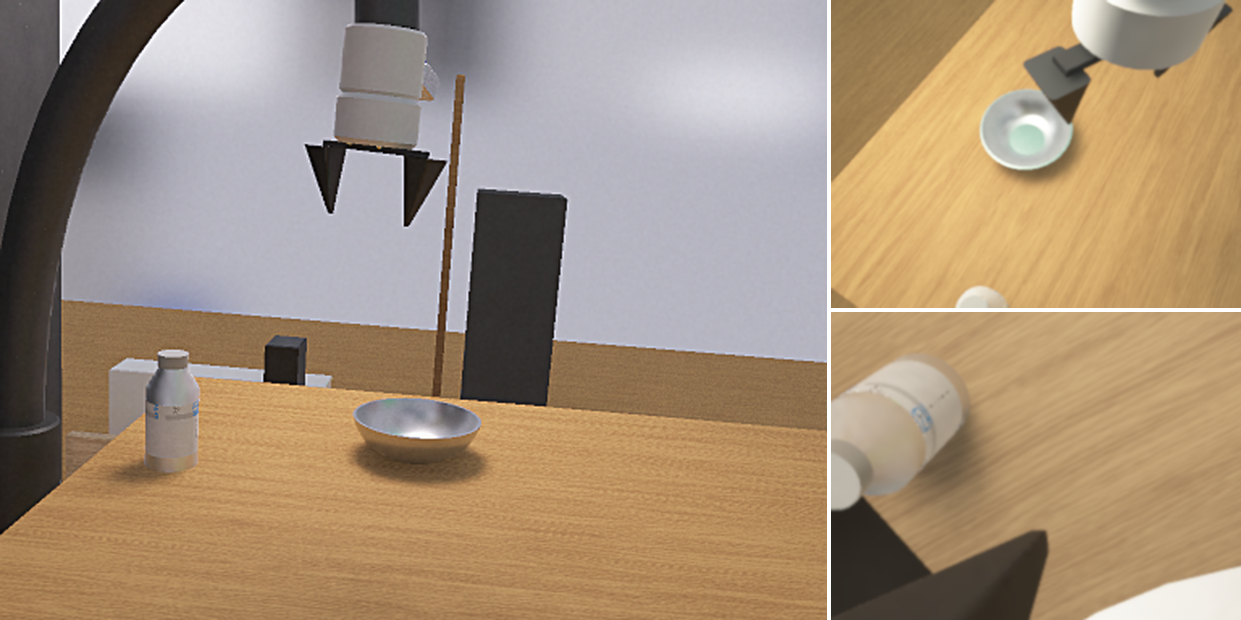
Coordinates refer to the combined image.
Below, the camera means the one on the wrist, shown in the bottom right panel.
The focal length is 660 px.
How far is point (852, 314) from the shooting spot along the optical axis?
42.7 centimetres

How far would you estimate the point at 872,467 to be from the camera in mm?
343

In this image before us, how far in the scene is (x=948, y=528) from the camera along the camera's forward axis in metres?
0.477

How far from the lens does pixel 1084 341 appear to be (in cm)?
39.8

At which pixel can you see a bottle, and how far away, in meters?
(881, 432), 0.350 meters
